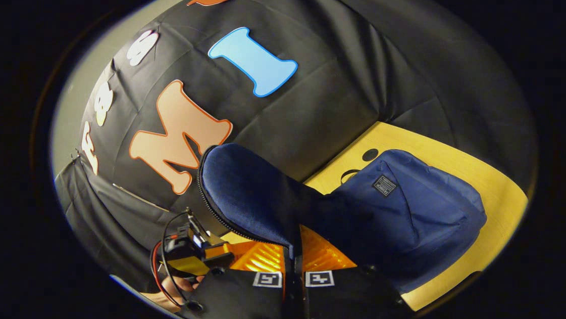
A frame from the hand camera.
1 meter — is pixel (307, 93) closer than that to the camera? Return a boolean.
True
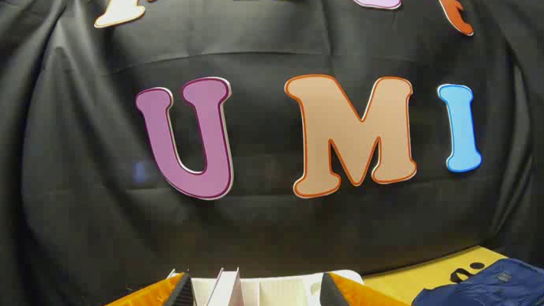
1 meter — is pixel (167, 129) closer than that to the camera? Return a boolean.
True
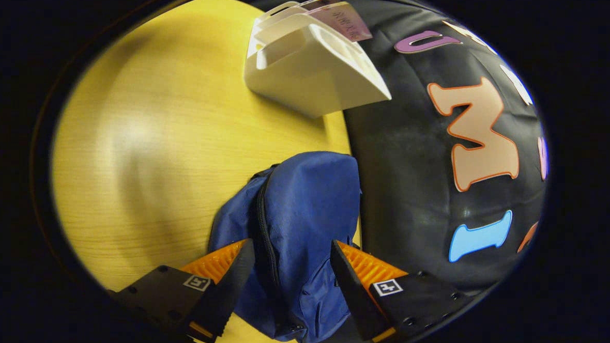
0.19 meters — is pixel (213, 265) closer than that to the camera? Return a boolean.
True
